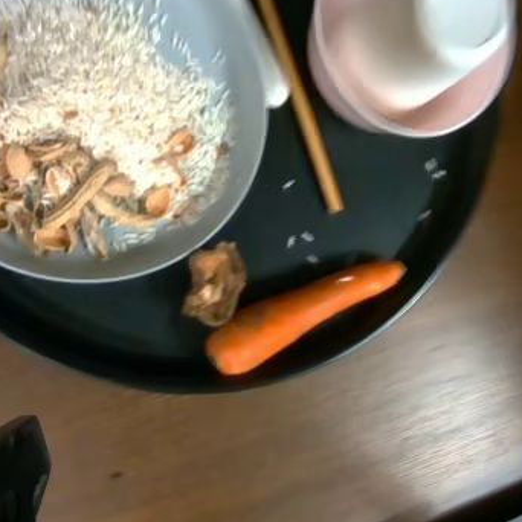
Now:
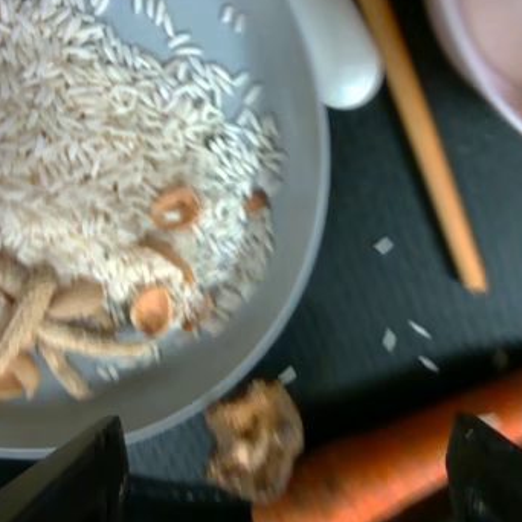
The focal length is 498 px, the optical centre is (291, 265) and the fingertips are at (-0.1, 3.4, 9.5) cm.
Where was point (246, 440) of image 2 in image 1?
[210, 283]
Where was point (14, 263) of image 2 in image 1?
[89, 156]
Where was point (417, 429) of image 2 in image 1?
[310, 289]
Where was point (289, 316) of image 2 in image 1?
[238, 212]
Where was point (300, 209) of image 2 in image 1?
[246, 155]
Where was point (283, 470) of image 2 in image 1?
[231, 305]
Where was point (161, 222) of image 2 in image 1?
[171, 150]
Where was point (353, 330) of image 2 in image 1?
[270, 238]
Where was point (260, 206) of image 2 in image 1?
[224, 152]
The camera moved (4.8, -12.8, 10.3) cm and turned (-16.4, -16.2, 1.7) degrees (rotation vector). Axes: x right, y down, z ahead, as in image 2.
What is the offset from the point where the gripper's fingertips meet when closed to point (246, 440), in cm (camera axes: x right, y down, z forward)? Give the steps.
In image 1: (210, 283)
Lens distortion: small
With the camera's turn undone = (210, 283) rotated by (16.4, 16.2, -1.7) degrees = (351, 137)
Shift in y = 137 − 440 = -303 px
Pixels from centre = 137 − 265 = -128 px
Depth = (focal length × move down − pixels from centre × move ahead) ÷ shift = (498 × (-12.8) − (-128) × 10.3) ÷ (-303) = (-6374.4 − (-1318.4)) ÷ (-303) = -5056 ÷ (-303) = 16.7 cm
Right of the camera = (x − centre x) × depth ÷ focal length = (246 − 291) × 16.7 ÷ 498 = -1.5 cm
Down from the camera = (y − centre y) × depth ÷ focal length = (440 − 265) × 16.7 ÷ 498 = 5.9 cm
Offset = (right, down, depth) − fingertips = (-1.5, 5.9, 16.7) − (-0.1, 3.4, 9.5) = (-1.4, 2.5, 7.2) cm
Between the fingers? no
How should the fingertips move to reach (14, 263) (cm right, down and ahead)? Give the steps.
In image 1: (89, 156)
Lens distortion: small
With the camera's turn undone = (89, 156) rotated by (16.4, 16.2, -1.7) degrees = (223, 11)
Shift in y = 11 − 263 = -252 px
Pixels from centre = 11 − 265 = -254 px
Depth = (focal length × move down − pixels from centre × move ahead) ÷ shift = (498 × (-12.8) − (-254) × 10.3) ÷ (-252) = (-6374.4 − (-2616.2)) ÷ (-252) = -3758.2 ÷ (-252) = 14.9 cm
Right of the camera = (x − centre x) × depth ÷ focal length = (14 − 291) × 14.9 ÷ 498 = -8.3 cm
Down from the camera = (y − centre y) × depth ÷ focal length = (263 − 265) × 14.9 ÷ 498 = -0.1 cm
Offset = (right, down, depth) − fingertips = (-8.3, -0.1, 14.9) − (-0.1, 3.4, 9.5) = (-8.2, -3.5, 5.4) cm
Between the fingers? no
